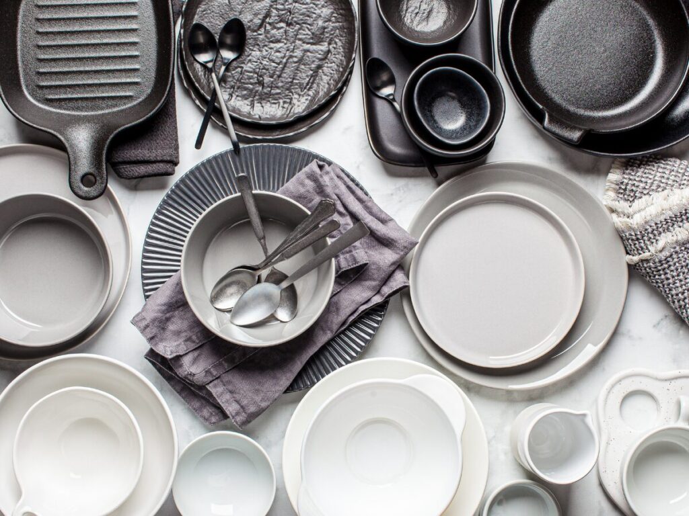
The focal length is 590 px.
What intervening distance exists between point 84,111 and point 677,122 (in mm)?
847

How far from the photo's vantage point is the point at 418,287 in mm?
845

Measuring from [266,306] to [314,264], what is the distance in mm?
89

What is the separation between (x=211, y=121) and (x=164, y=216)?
0.16 metres

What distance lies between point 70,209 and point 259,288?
0.28 metres

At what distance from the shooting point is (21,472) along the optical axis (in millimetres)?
739

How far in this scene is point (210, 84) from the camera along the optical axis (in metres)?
0.86

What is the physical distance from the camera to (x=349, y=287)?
0.81 metres

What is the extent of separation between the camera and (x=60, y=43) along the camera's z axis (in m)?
0.85

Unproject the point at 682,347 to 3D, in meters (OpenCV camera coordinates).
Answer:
(0.51, 0.13, 0.89)

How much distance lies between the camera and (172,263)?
2.67ft

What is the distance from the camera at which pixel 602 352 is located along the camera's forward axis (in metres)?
0.89

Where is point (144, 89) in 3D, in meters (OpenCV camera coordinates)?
(-0.29, -0.24, 0.86)

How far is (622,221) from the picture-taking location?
837 mm

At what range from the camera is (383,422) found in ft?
2.62

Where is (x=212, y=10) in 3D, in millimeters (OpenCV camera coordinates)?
(-192, -362, 867)

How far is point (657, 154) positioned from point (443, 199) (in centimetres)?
32

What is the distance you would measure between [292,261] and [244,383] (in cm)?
18
